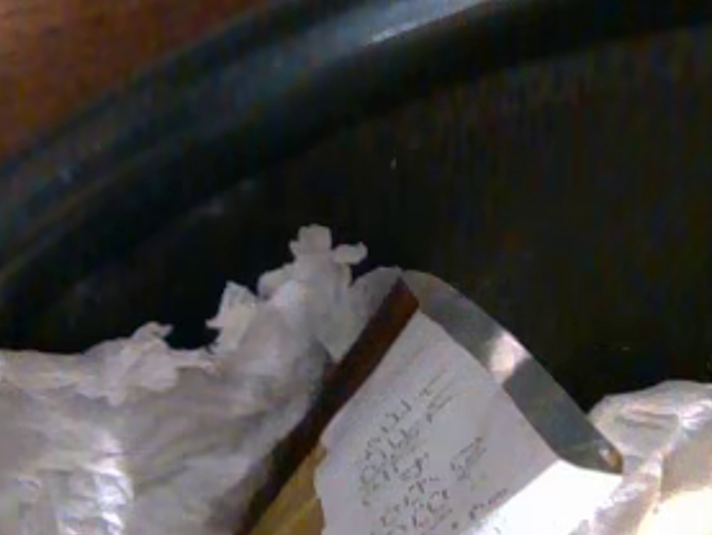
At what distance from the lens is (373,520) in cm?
7.6

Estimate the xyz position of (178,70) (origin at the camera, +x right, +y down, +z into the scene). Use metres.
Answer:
(-0.017, -0.019, 0.081)

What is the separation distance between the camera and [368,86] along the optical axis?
87 millimetres

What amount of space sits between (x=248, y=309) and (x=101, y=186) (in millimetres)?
23

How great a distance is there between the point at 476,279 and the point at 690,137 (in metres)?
0.03

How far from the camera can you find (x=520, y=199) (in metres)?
0.10

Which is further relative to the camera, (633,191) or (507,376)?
(633,191)

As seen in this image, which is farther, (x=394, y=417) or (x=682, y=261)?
(x=682, y=261)

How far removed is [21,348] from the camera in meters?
0.10

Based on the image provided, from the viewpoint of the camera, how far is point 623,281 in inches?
4.24

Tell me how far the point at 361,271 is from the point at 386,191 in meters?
0.01

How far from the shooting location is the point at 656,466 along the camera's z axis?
0.10m

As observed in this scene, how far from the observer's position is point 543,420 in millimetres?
71

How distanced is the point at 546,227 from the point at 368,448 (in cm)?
3.8

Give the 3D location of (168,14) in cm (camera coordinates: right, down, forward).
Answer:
(-2.2, -3.0, 9.7)

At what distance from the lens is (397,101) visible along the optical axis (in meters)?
0.09

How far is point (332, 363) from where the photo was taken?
0.325 ft

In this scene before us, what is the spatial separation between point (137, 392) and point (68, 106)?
0.04 meters

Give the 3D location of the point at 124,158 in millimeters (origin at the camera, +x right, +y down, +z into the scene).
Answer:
(-23, -11, 82)
